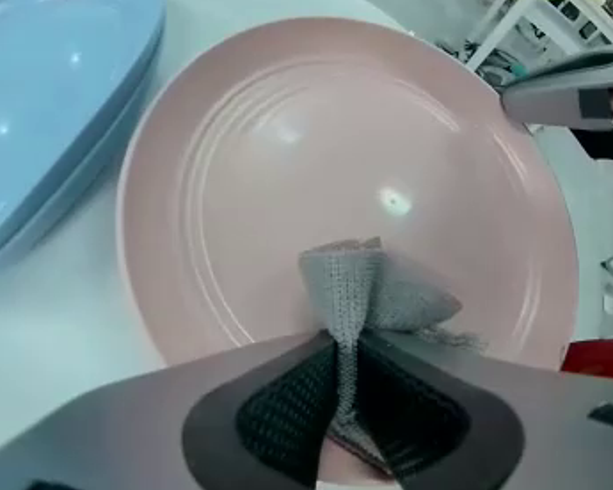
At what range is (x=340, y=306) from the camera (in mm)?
99

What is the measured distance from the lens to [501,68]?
1.12 meters

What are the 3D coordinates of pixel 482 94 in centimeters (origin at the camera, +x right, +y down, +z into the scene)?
(12.2, -10.3, 14.5)

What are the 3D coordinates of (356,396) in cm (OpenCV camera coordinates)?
(1.8, 6.1, 10.2)

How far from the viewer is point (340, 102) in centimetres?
15.4

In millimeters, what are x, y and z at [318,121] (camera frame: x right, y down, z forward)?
(6, -76, 155)

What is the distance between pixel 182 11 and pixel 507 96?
0.26 meters

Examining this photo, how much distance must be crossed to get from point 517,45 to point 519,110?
2.69m

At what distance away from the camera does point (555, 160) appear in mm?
1217

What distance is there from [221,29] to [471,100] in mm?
194

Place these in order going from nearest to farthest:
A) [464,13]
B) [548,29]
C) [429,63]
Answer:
1. [429,63]
2. [548,29]
3. [464,13]

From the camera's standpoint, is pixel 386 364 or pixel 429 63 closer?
pixel 386 364

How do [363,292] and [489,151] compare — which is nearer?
[363,292]

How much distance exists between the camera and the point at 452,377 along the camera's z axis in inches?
2.95

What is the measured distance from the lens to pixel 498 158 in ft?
0.52

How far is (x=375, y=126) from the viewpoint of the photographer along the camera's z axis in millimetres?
160

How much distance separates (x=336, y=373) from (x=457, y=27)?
7.652 ft

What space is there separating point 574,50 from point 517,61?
56.8cm

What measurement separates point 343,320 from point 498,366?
0.06 m

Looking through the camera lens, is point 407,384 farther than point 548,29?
No

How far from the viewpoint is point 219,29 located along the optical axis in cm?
15.9

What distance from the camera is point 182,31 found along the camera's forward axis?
0.501 ft

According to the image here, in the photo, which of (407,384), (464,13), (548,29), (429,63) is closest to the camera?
(407,384)
